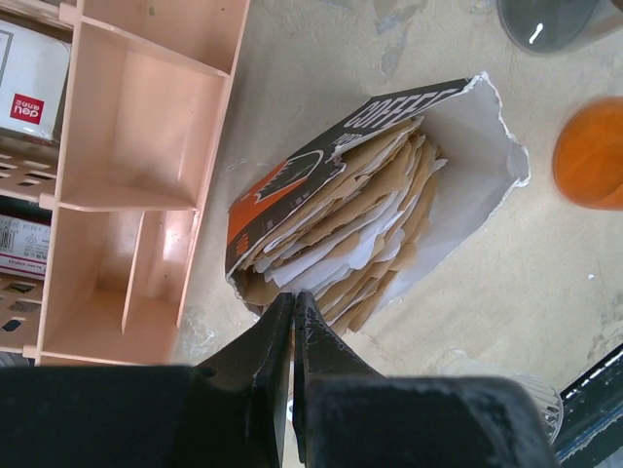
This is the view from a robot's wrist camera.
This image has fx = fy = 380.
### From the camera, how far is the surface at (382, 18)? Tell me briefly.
The surface at (382, 18) sits about 0.256m away.

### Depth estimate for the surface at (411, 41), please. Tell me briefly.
The camera is 0.263m from the surface at (411, 41).

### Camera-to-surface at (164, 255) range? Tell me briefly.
Somewhere near 0.266m.

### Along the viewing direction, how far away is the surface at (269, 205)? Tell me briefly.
Around 0.179m.

